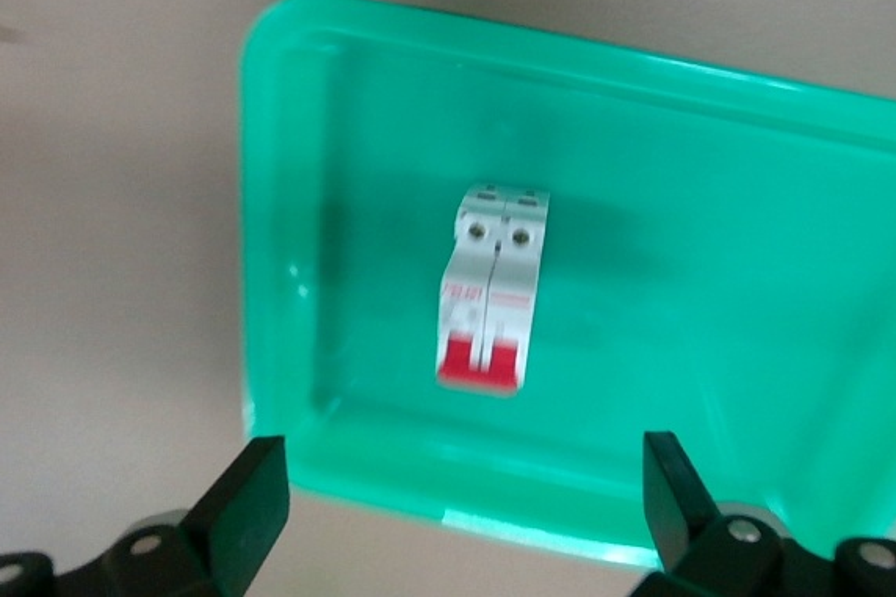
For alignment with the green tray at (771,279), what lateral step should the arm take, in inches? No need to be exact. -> 5 in right.
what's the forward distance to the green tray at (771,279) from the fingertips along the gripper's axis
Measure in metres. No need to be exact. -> Roughly 0.12 m.
